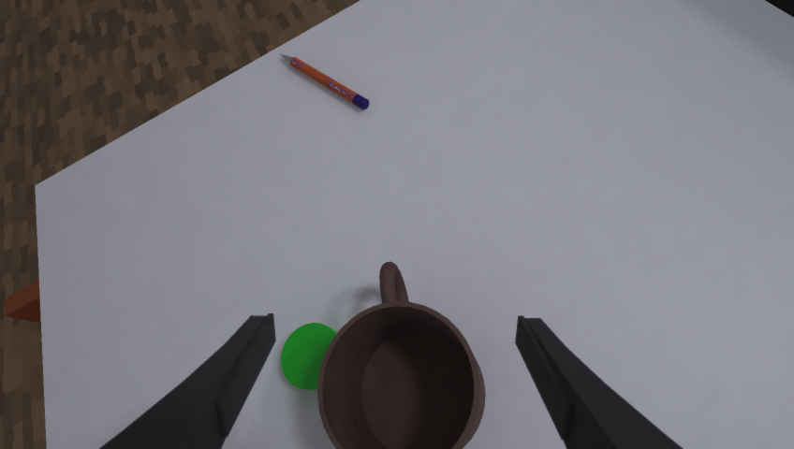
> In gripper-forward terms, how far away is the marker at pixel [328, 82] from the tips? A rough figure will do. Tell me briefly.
The marker at pixel [328, 82]: 33 cm.
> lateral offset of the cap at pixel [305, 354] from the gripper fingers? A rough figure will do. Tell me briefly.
Roughly 7 cm left.
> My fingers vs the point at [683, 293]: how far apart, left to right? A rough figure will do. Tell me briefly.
Just about 19 cm right.
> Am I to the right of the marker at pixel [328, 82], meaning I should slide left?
yes
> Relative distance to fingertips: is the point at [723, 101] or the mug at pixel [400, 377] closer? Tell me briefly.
The mug at pixel [400, 377] is nearest.
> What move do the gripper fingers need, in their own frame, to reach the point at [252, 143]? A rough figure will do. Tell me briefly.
Travel 15 cm left, 2 cm up and 32 cm forward.
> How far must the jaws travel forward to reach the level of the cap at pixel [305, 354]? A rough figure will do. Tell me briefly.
15 cm ahead.
